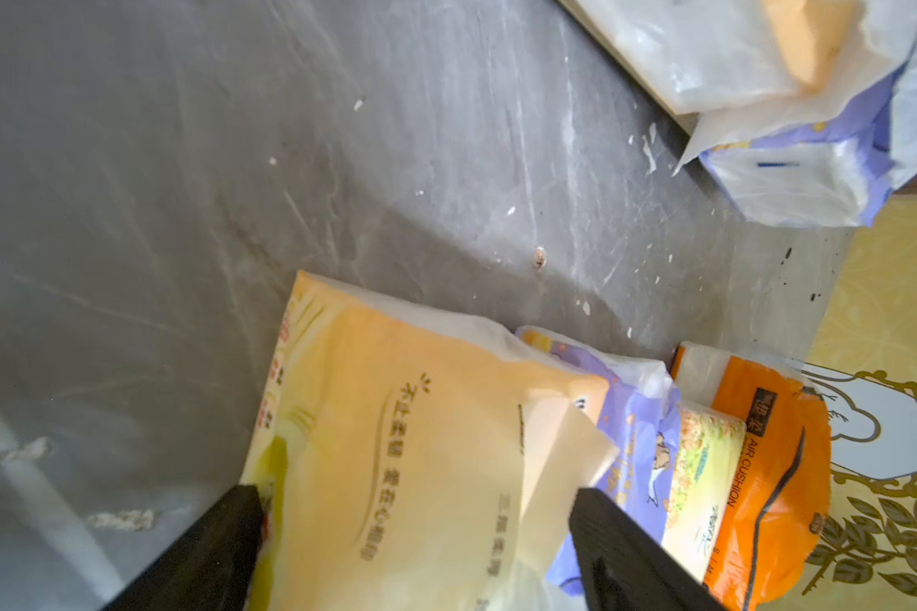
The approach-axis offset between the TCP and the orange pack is 0.089 meters.
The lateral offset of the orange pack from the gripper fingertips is 0.223 meters right.
